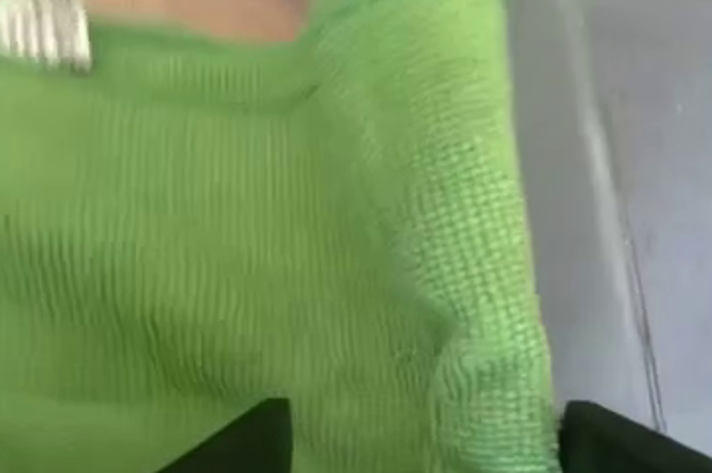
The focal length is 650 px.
> Which lateral side of the lime green towel at (56,261), as seen in the photo, are the fingertips on?
Right
> With fingertips that can travel 8 cm in a straight line, would the gripper fail to reach the small white tag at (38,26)?
Yes
> The lime green towel at (56,261) remains still. In the picture, must the small white tag travel down or up to get to it?
Down
